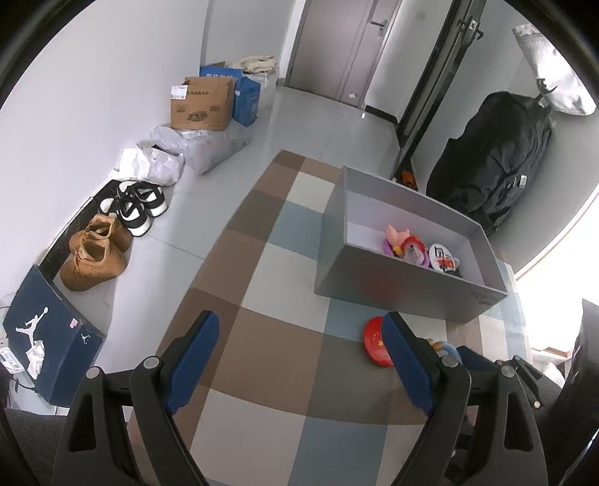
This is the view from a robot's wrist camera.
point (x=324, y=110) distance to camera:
65.2 inches.
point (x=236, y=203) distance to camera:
31.6 inches.
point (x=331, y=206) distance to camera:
7.8 inches.
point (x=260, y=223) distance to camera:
8.1 inches.
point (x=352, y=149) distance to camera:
50.9 inches.
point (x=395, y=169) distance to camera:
39.9 inches.
